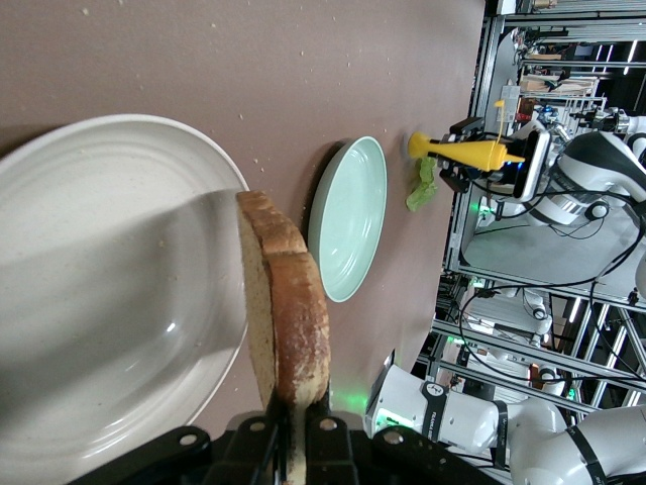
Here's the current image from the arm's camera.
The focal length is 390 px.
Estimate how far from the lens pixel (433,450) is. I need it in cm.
Estimated at 10.4 cm.
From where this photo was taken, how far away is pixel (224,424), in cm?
Estimated at 34.8 cm.
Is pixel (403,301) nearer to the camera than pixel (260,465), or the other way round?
Pixel (260,465) is nearer.
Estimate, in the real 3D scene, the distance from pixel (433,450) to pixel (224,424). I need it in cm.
I get 29.2 cm.
